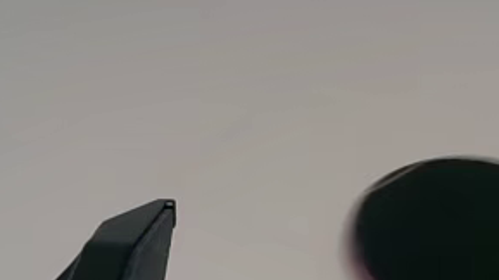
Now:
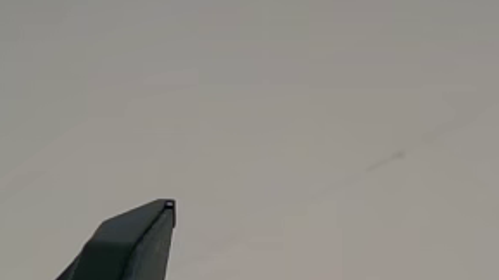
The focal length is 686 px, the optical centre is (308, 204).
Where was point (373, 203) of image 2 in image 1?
hidden
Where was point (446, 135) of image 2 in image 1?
[178, 177]
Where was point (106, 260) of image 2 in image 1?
on the gripper
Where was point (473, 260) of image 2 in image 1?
out of view
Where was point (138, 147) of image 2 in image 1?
out of view
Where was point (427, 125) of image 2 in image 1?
[158, 169]
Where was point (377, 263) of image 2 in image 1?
out of view
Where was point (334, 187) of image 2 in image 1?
[60, 255]
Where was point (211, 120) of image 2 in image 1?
out of view
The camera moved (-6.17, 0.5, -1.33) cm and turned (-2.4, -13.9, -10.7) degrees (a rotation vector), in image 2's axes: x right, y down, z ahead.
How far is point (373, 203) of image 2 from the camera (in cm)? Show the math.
Same point in image 1: hidden, so can't triangulate
Depth ≈ 41.8 cm
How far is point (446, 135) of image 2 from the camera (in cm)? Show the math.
Same point in image 1: (178, 177)
Lens distortion: small
With the camera's turn undone = (178, 177) rotated by (2.4, 13.9, 10.7) degrees = (355, 141)
Disparity in x = 355 - 446 = -91 px
Pixels from centre = 355 - 308 = 47 px
Depth = (focal length * move right - pixels from centre * move ahead) / disparity = (686 * (-6.17) - 47 * (-1.33)) / (-91) = (-4232.62 - (-62.51)) / (-91) = -4170.11 / (-91) = 45.8 cm
